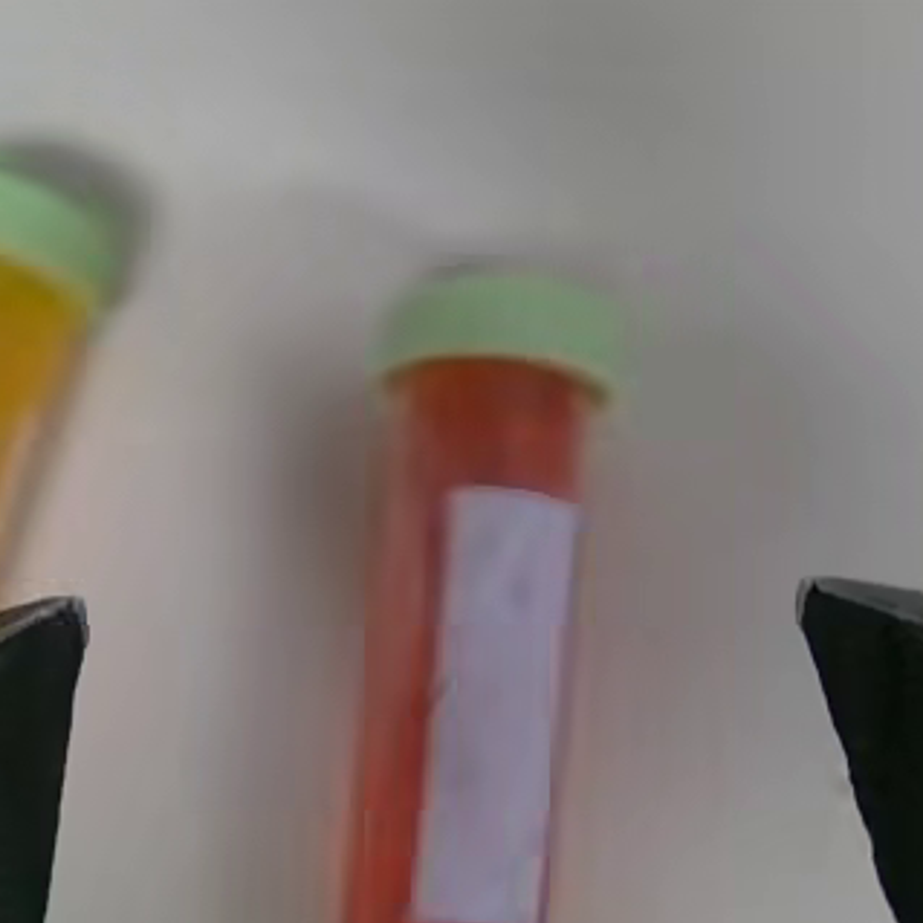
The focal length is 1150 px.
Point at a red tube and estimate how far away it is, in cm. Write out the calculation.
Location: (467, 710)
Opposite edges: (369, 671), (559, 693)
Size in the image = √((559 - 369)² + (693 - 671)²) = 191 px
Actual size ≈ 2.5 cm
Distance = focal length · actual size / size in the image = 1150 · 2.5 / 191 = 15.1 cm
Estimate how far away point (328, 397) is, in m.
0.176
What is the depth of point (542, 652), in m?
0.147
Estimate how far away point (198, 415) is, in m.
0.176
